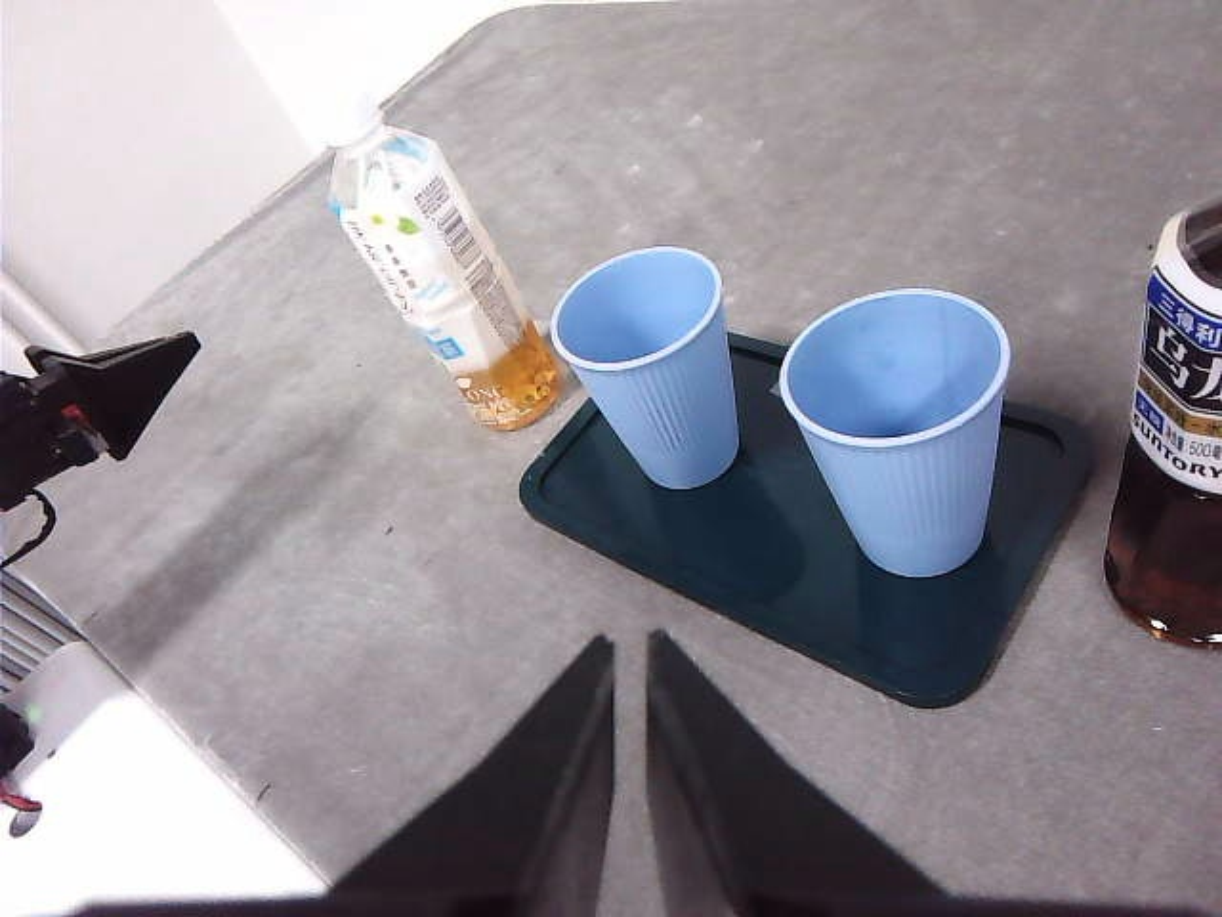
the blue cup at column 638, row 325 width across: 0.072 metres
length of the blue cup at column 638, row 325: 0.120 metres
